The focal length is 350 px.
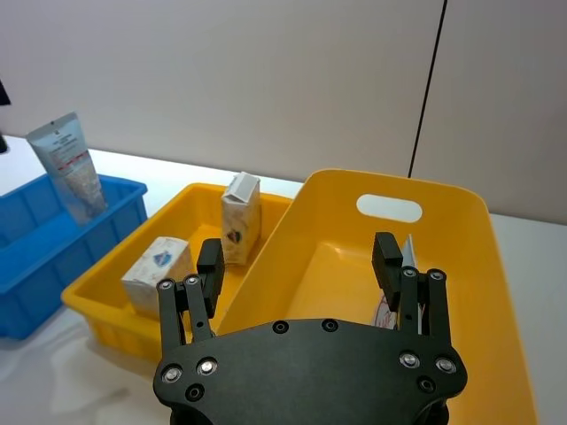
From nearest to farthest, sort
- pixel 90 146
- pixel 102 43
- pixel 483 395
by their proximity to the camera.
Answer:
pixel 483 395 < pixel 102 43 < pixel 90 146

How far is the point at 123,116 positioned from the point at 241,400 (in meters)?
0.68

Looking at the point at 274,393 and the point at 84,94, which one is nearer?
the point at 274,393

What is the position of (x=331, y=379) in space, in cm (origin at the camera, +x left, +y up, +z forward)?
(-1.4, -4.9, 10.0)

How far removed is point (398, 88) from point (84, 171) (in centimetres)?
42.7

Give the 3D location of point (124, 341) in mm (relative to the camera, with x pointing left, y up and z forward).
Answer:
(153, -125, 331)

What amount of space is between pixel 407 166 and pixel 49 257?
487mm

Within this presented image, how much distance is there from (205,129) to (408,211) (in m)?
0.37

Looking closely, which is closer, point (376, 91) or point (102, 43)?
point (376, 91)

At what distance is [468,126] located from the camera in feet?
1.56

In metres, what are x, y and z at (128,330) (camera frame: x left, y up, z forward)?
(0.132, -0.101, 0.291)

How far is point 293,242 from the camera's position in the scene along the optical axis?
14.84 inches

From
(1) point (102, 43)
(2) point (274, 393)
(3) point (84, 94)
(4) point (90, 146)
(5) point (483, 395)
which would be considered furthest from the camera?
(4) point (90, 146)

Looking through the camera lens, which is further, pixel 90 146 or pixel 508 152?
pixel 90 146

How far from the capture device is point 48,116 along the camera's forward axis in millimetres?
726

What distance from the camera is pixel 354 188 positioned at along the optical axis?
0.42 m

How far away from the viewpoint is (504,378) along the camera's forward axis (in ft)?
0.74

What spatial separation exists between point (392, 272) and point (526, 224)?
1.535 ft

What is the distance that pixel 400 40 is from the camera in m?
0.44

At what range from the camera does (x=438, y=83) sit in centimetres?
45.4

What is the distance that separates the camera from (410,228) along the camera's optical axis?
0.43m

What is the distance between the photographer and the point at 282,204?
45.8 centimetres

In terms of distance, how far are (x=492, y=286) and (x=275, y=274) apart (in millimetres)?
188
